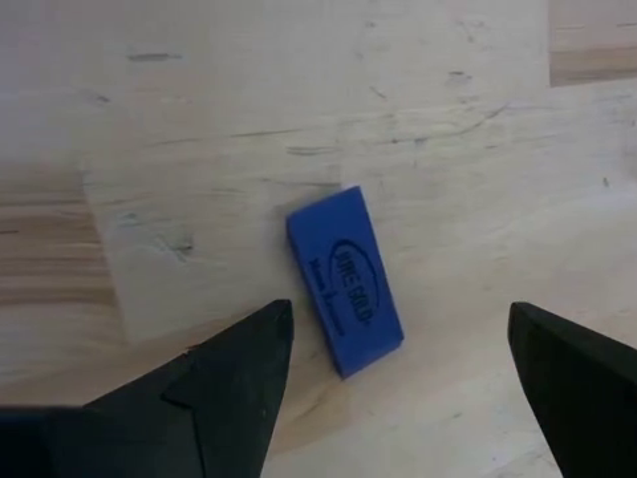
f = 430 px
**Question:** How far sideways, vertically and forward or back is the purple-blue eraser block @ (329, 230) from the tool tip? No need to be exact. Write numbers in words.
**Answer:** Eighteen millimetres left; twenty-three millimetres up; three millimetres forward

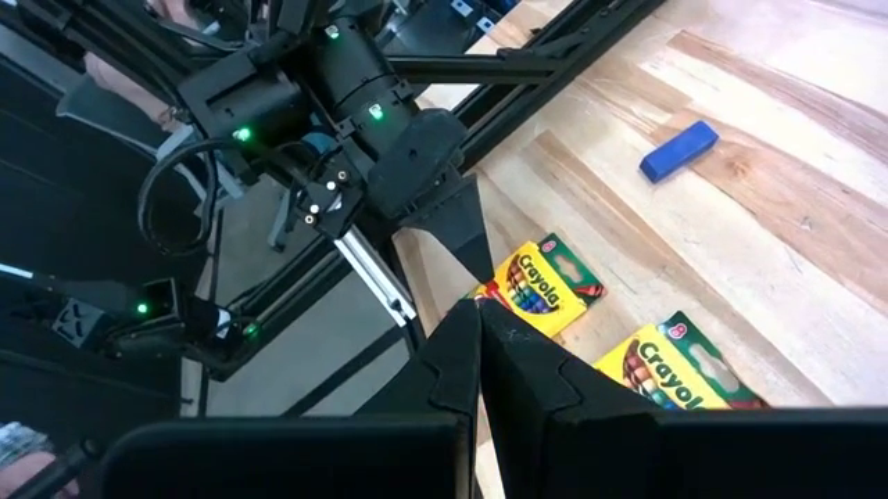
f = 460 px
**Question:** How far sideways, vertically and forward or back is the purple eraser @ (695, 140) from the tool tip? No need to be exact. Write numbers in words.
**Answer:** One hundred sixty-three millimetres right; seventeen millimetres up; two hundred eighteen millimetres forward

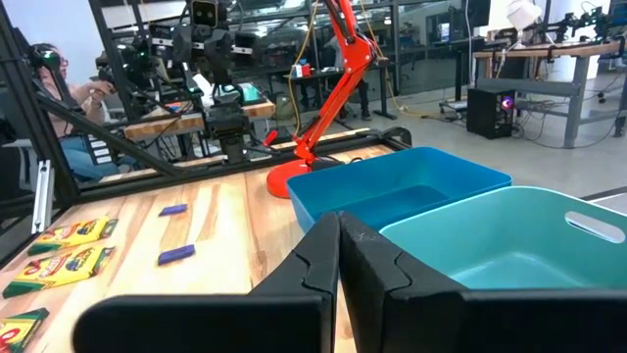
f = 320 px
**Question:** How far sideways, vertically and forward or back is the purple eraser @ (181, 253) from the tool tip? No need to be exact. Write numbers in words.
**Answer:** One hundred ninety-two millimetres left; two hundred one millimetres down; two hundred eighty-four millimetres forward

